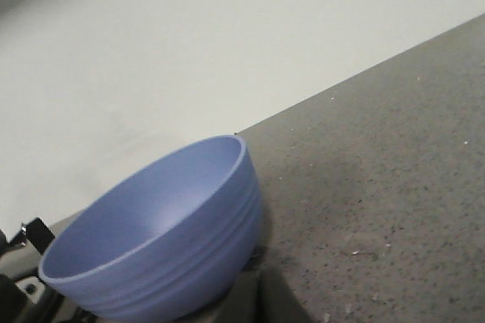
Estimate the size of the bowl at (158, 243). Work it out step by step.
Real size ≈ 12.0 cm
Opposite edges: (73, 300), (258, 183)
Size in the image = √((258 − 73)² + (300 − 183)²) = 219 px
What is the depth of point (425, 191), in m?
0.25
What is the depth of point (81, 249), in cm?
29.0
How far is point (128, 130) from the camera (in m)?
0.58
